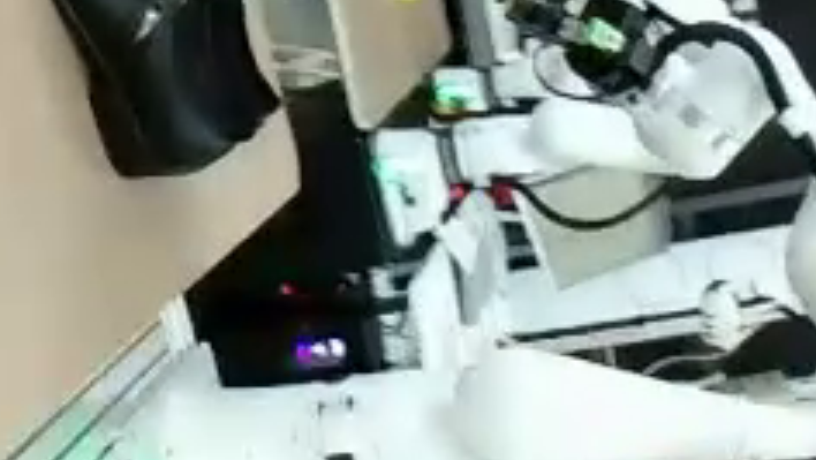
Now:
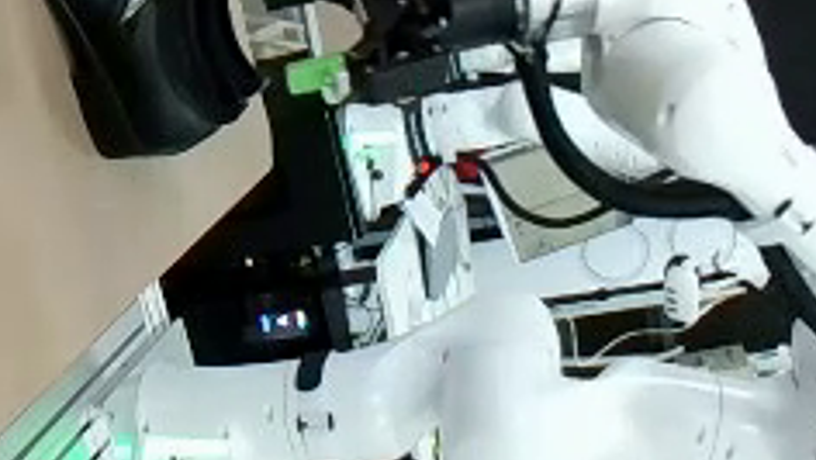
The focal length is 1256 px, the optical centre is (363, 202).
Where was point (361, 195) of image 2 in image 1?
[394, 221]
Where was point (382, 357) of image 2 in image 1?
[410, 380]
